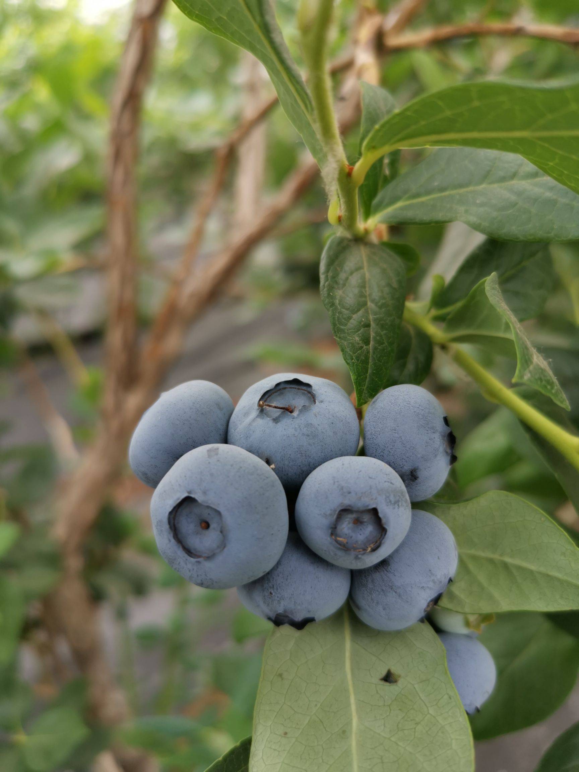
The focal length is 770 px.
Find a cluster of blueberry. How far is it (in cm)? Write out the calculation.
Pixel: (308, 503)
Endpoints: (141, 420), (493, 664)
Apparent size = √((493 − 141)² + (664 − 420)²) = 428 px
True size ≈ 5.6 cm
Depth = focal length × true size / apparent size = 770 × 5.6 / 428 = 10.1 cm
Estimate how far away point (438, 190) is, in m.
0.118
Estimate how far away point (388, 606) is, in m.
0.100
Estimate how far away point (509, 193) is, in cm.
11.4
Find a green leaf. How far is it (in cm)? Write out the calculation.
Pixel: (363, 309)
Endpoints: (355, 241), (374, 395)
Apparent size = √((374 − 355)² + (395 − 241)²) = 155 px
True size ≈ 2.2 cm
Depth = focal length × true size / apparent size = 770 × 2.2 / 155 = 10.9 cm
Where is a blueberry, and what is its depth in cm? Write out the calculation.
Pixel: (220, 517)
Endpoints: (203, 446), (235, 585)
Apparent size = √((235 − 203)² + (585 − 446)²) = 143 px
True size ≈ 1.8 cm
Depth = focal length × true size / apparent size = 770 × 1.8 / 143 = 9.7 cm
